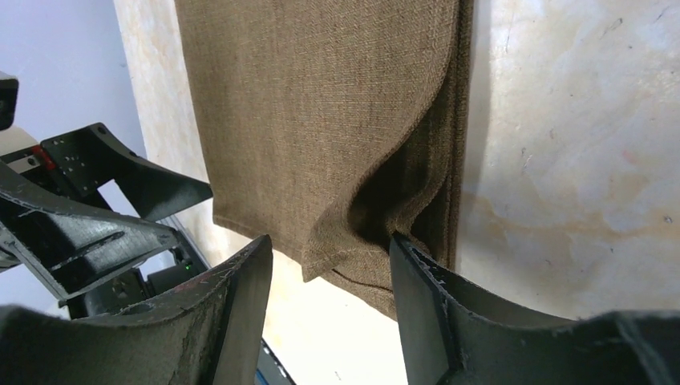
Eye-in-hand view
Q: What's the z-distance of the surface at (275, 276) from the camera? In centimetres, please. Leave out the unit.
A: 29.6
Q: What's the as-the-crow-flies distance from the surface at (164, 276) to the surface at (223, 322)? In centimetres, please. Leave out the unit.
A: 45.5
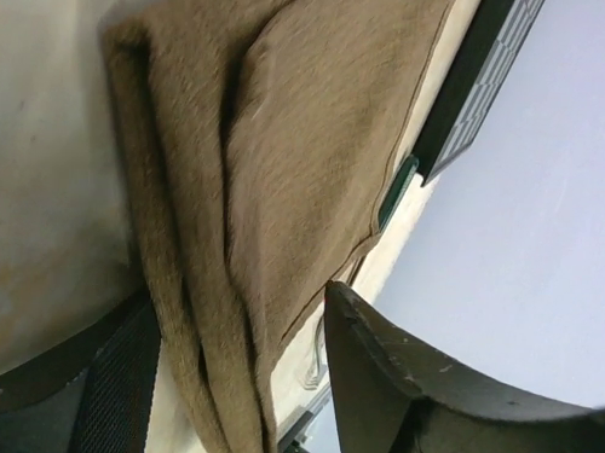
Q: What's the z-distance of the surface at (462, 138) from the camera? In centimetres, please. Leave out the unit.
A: 55.2
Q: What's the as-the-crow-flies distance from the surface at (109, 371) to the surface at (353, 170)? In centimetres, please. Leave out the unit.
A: 18.1
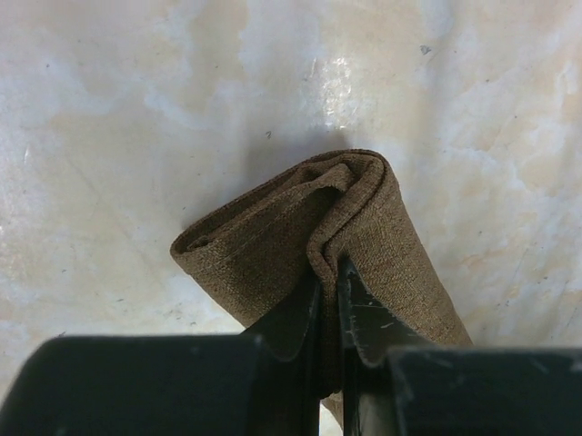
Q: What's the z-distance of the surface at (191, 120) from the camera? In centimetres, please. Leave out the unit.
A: 12.6
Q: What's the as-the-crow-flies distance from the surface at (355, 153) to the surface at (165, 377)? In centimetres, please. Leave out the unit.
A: 11.6
